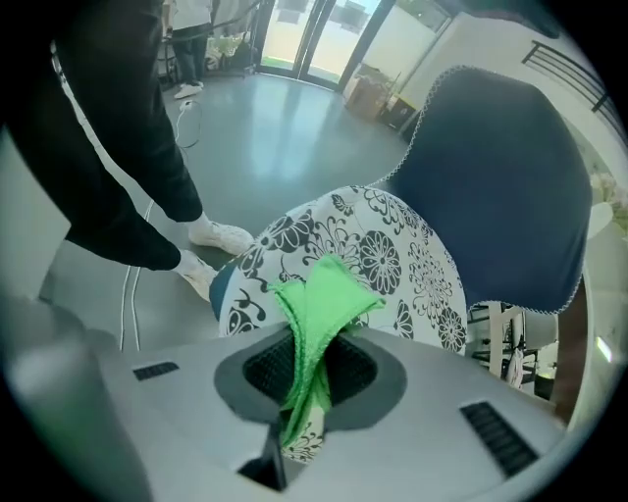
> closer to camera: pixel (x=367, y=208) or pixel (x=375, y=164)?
Pixel (x=367, y=208)
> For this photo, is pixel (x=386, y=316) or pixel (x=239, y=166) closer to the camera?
Pixel (x=386, y=316)
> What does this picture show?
It shows a gripper holding a green cloth over a chair with a floral seat, with a person standing nearby.
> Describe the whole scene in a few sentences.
A gripper in the foreground holds a green cloth above a chair whose seat has a black and white floral pattern and whose back is dark blue. Someone in dark trousers and white shoes stands on the left, and another person is partly visible farther back. The room has a shiny grey floor and glass doors at the far end.
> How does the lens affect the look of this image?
It is a wide fisheye view with curved lines and dark, rounded corners.
